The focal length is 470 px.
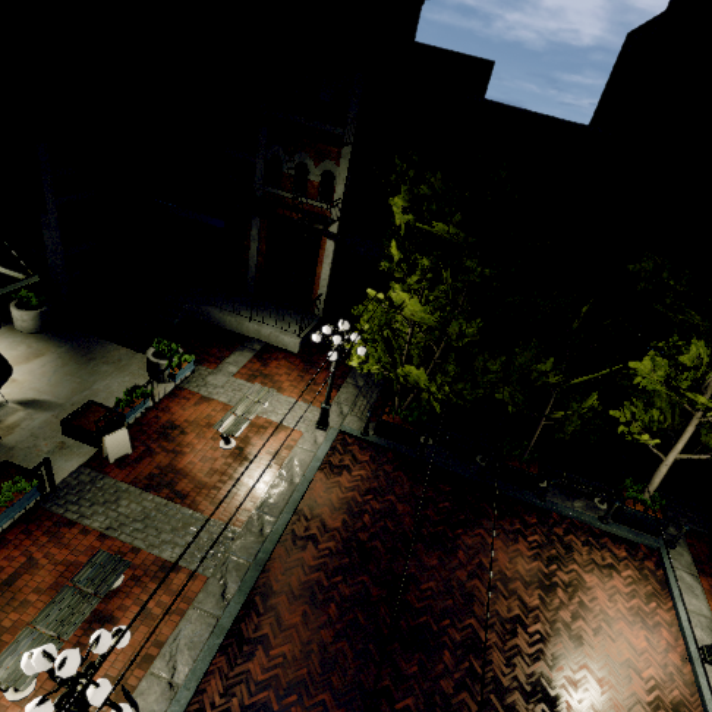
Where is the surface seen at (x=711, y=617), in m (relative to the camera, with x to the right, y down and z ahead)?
(8.75, 6.41, 11.10)

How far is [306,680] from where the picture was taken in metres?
8.57

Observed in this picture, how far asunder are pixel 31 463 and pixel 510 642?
1159 centimetres

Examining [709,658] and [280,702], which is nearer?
[280,702]

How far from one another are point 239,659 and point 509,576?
253 inches

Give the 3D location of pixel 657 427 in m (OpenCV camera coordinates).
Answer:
(7.81, 1.82, 11.82)

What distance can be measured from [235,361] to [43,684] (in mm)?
9933

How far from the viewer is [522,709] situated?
878 cm

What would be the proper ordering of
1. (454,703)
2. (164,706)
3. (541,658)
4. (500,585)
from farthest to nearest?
1. (500,585)
2. (541,658)
3. (454,703)
4. (164,706)

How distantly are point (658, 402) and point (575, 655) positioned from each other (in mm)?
6438

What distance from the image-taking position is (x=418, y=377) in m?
12.7

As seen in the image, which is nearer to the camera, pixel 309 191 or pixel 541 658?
pixel 541 658

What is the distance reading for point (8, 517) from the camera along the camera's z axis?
30.3ft

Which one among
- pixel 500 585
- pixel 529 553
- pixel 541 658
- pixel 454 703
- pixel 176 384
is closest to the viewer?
pixel 454 703

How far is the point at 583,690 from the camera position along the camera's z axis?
9.27 metres

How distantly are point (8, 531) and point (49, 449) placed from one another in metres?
2.31

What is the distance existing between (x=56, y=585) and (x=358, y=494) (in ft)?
22.1

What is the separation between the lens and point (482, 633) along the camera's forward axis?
32.5 ft

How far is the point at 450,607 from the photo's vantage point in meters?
10.3

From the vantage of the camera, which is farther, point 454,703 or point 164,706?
point 454,703

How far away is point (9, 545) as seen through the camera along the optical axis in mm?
9567

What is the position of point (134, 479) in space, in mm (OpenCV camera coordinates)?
(-5307, 2966, 11416)

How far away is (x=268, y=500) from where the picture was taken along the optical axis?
457 inches
